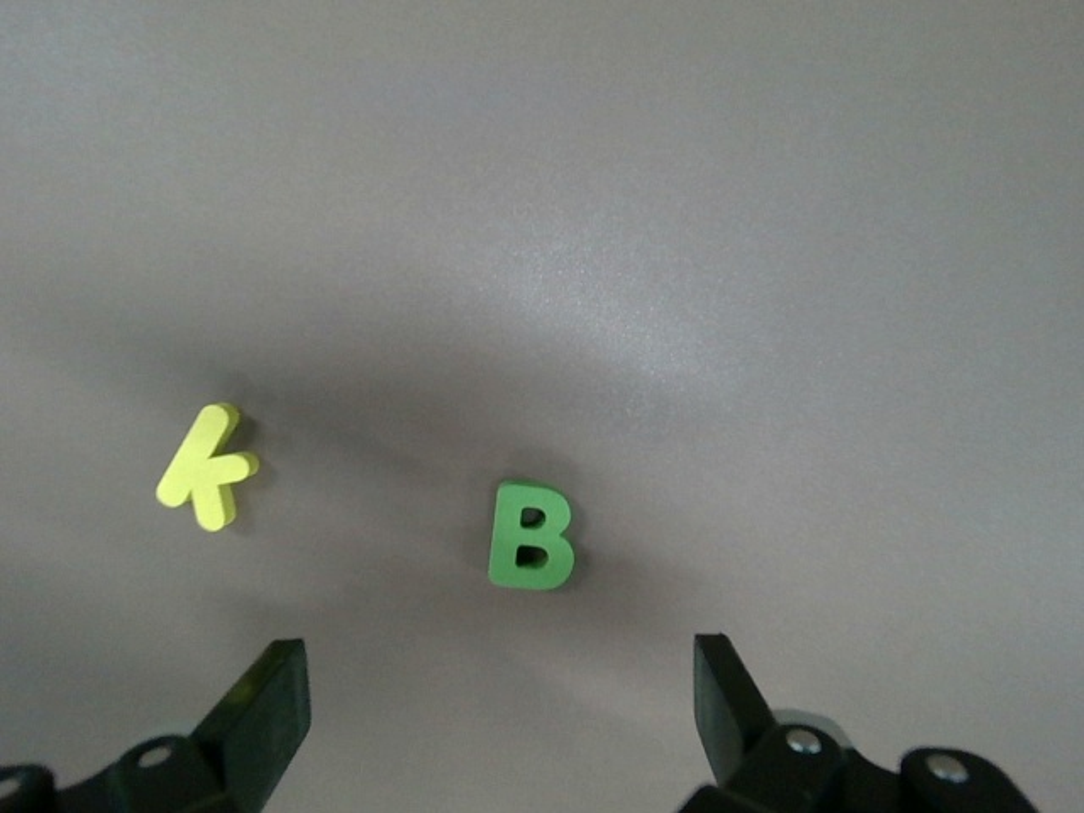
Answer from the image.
Prompt: Find the depth of the small green letter at (532, 558). (in metres) Answer in JSON.
Response: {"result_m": 0.197}

Prompt: How long is the small green letter at (532, 558), as best you can tell (metres)? Answer in JSON.
Response: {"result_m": 0.031}

Prompt: What gripper opening do I need for the small green letter at (532, 558) (metres)? Answer in JSON.
Response: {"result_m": 0.021}

